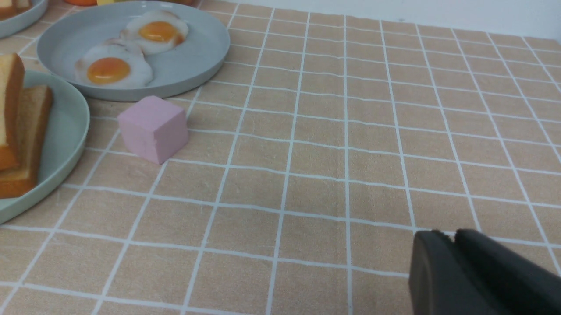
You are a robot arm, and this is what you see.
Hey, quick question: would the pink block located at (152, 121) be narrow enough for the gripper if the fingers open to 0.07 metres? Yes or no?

Yes

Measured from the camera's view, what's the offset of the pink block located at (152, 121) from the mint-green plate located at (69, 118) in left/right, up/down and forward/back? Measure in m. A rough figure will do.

0.08 metres right, 0.01 metres down and 0.04 metres back

